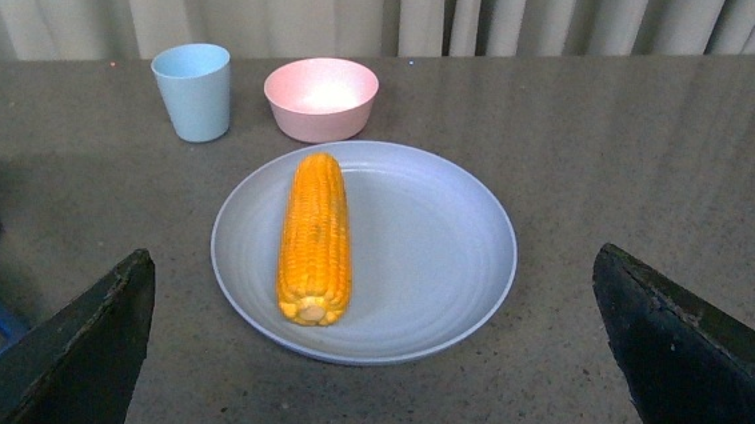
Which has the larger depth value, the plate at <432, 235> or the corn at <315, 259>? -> The plate sits farther back.
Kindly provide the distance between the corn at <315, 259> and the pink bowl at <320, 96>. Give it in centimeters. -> That's roughly 28.2 centimeters.
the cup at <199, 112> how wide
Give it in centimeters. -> 6.4 centimeters, roughly.
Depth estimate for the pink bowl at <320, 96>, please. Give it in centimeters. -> Looks like 59.8 centimeters.
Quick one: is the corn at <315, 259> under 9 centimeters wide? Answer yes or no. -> yes
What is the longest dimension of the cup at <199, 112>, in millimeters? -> About 99 millimeters.
